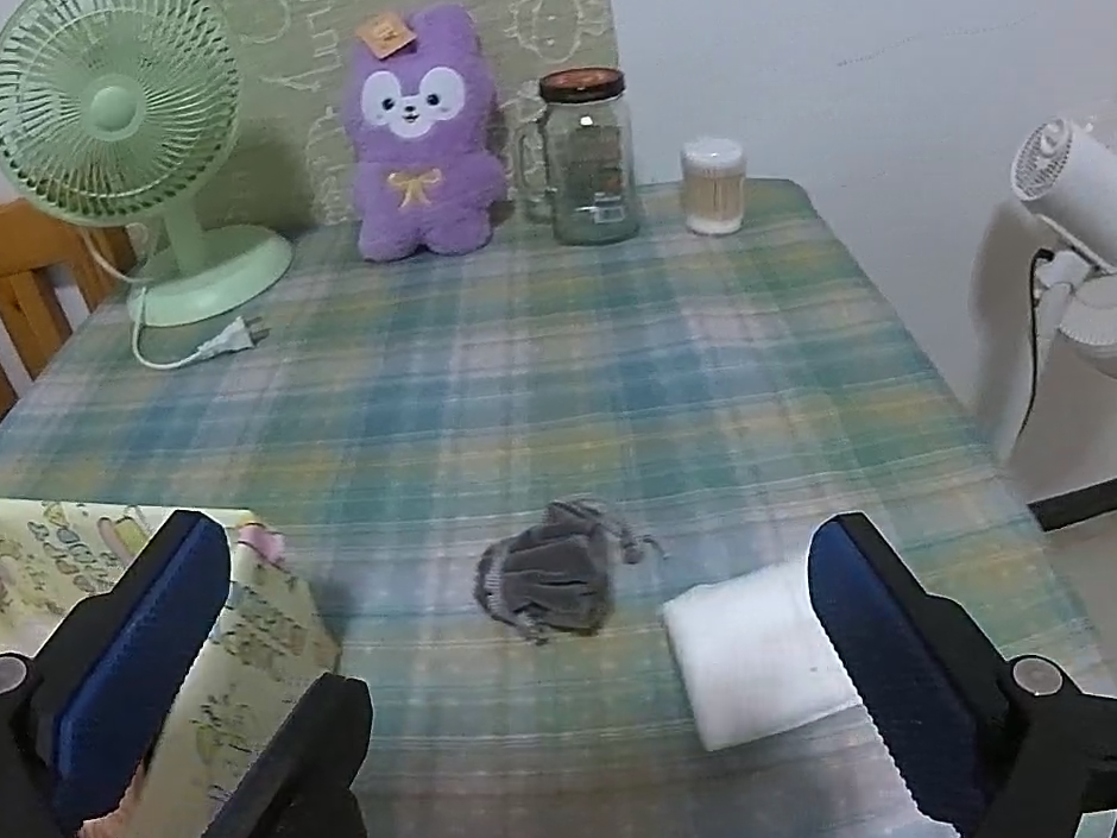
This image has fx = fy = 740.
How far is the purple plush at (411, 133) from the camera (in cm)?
64.9
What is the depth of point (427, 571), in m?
0.346
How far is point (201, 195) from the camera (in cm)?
72.9
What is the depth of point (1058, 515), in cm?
102.4
